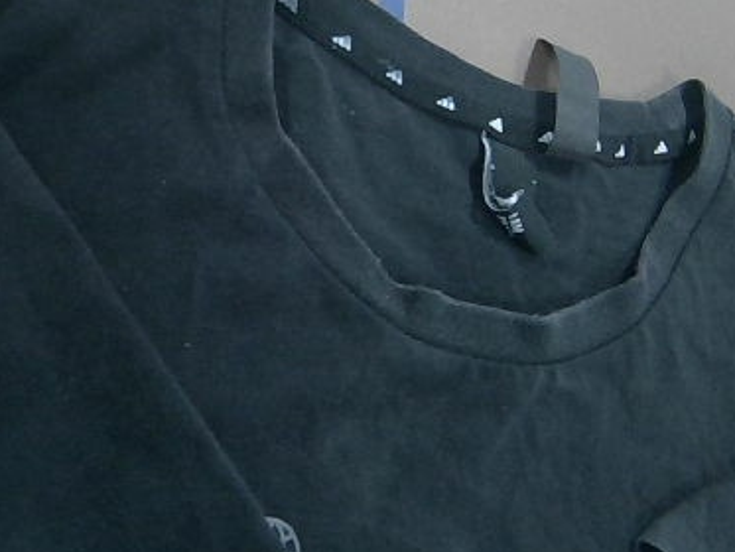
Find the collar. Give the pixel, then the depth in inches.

473,99, 12.2 inches

